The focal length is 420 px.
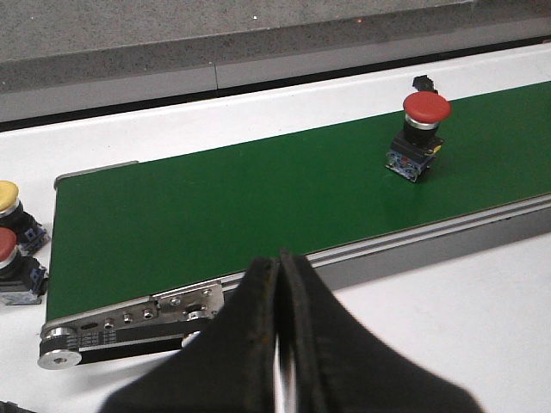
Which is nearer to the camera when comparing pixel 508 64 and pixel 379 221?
pixel 379 221

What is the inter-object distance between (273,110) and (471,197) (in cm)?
29.5

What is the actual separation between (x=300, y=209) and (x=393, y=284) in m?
0.120

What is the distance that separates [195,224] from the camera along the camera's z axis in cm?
37.2

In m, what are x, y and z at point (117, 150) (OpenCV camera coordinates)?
(-0.200, -0.049, 0.537)

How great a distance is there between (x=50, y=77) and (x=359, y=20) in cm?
40.5

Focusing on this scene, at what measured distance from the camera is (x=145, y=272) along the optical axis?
0.339 m

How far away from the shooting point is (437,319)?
388 mm

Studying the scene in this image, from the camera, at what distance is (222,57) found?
567 mm

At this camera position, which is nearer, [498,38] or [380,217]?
[380,217]

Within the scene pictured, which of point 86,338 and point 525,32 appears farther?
point 525,32

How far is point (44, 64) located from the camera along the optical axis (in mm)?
514

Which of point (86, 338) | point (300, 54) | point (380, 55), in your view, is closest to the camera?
point (86, 338)

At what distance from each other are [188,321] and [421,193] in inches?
9.22

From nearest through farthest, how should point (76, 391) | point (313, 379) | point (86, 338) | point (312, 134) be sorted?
point (313, 379), point (86, 338), point (76, 391), point (312, 134)

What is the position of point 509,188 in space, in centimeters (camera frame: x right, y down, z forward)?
(21.8, 0.0, 40.1)

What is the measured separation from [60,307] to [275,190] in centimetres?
19.9

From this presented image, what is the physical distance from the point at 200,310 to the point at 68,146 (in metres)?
0.319

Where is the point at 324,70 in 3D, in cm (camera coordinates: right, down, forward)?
(7.1, -17.6, 63.2)

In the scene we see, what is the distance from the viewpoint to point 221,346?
0.070 meters

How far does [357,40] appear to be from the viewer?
1.982ft

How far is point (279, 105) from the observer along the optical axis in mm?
600

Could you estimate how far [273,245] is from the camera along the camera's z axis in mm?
357
